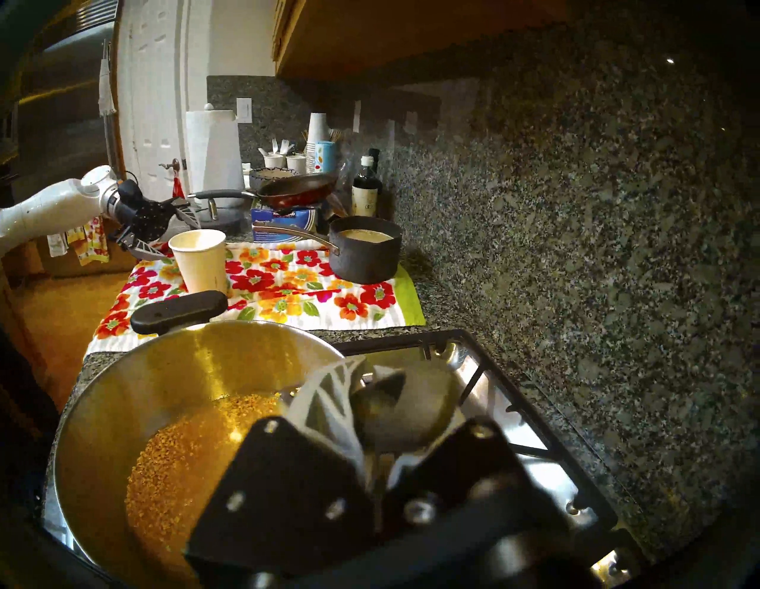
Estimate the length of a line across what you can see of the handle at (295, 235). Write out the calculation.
Physical size ~ 16.4 cm
Edges: (253, 222), (338, 248)
Apparent size = sqrt((338 - 253)**2 + (248 - 222)**2) = 89 px
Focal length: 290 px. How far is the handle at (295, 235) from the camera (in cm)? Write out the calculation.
Distance = focal length * physical size / apparent size = 290 * 16.4 / 89 = 53.4 cm
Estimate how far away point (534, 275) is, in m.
0.379
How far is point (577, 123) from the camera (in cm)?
28.7
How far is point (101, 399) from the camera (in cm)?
17.1
